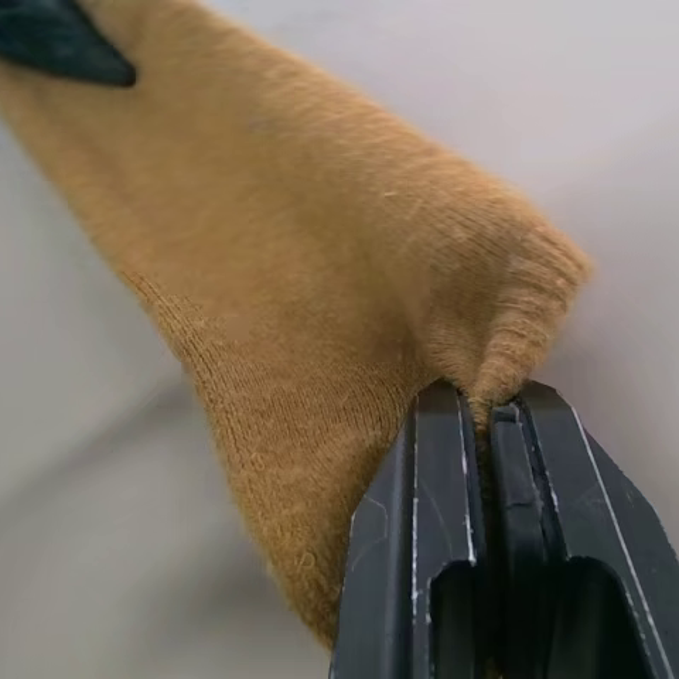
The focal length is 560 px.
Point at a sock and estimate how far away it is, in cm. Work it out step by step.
Pixel: (324, 265)
Edge pixels: (167, 341), (468, 163)
Size in pixels = √((468 - 167)² + (341 - 163)²) = 350 px
Real size ≈ 6.3 cm
Distance from the camera = focal length × real size / size in pixels = 560 × 6.3 / 350 = 10.1 cm
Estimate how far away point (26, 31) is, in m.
0.14
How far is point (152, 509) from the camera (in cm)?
9.2
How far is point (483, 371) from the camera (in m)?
0.08
